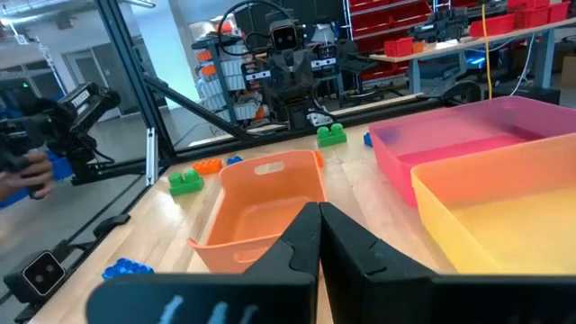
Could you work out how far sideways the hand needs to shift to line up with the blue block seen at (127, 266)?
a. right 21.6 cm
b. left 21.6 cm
b
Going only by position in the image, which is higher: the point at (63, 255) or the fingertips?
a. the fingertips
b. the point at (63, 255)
a
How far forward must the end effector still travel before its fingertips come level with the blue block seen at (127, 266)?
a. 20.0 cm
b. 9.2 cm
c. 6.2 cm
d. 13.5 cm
a
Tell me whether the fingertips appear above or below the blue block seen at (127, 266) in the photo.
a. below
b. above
b
